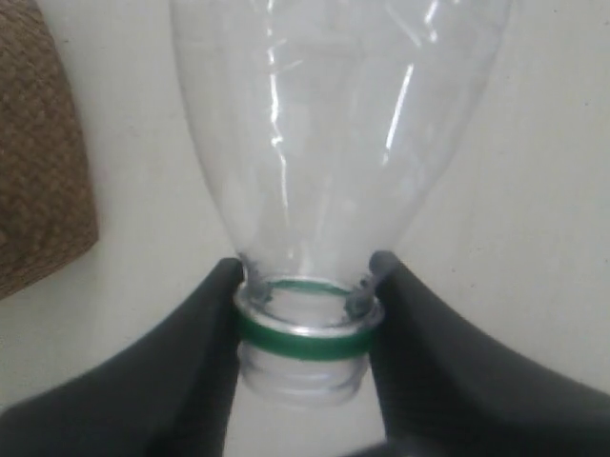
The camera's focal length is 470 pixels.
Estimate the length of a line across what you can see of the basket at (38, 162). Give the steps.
Physical size ≈ 13.8 cm
Edges: (49, 31), (49, 274)
Size in the image = 274 - 31 = 243 px
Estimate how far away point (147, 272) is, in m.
0.279
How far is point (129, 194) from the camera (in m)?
0.276
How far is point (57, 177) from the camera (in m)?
0.257
